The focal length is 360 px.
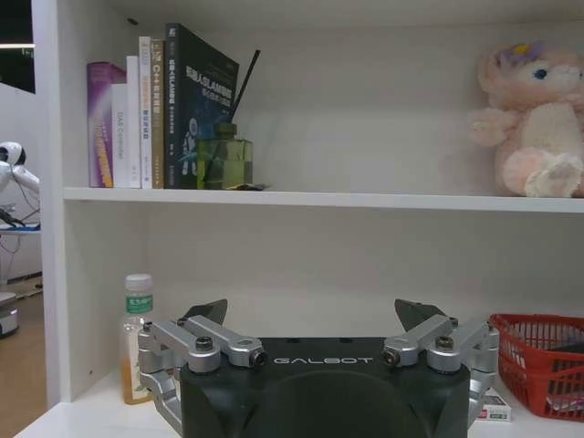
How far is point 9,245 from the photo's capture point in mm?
3727

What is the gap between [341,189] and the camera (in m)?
0.72

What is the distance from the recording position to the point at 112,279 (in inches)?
26.49

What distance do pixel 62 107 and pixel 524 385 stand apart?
84.5cm

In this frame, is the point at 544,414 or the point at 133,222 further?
the point at 133,222

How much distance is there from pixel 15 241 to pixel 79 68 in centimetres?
419.8

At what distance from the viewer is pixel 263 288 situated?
0.77 m

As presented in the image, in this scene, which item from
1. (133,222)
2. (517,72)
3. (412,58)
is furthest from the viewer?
(133,222)

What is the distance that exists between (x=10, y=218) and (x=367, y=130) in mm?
3586

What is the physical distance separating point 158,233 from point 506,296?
0.73m

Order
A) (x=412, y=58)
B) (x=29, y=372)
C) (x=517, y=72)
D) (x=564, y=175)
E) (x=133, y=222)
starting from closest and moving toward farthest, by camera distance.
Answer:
1. (x=564, y=175)
2. (x=517, y=72)
3. (x=412, y=58)
4. (x=133, y=222)
5. (x=29, y=372)

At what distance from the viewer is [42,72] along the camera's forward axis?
73.5 cm

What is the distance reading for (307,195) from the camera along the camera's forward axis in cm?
49.7

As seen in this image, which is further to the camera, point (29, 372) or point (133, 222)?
point (29, 372)

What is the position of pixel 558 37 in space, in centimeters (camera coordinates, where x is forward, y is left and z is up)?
(65.3, -48.6, 34.2)

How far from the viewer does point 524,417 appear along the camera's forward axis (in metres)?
0.56

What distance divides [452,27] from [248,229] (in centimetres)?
55.5

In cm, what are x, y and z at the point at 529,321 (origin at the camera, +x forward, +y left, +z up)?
(69.5, -46.0, -18.9)

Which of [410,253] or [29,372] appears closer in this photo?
[410,253]

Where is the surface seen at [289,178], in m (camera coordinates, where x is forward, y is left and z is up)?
(0.738, 0.008, 0.094)

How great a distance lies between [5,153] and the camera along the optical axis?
2776mm

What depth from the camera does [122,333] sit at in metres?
0.57

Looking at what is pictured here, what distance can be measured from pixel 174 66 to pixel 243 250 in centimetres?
37.4
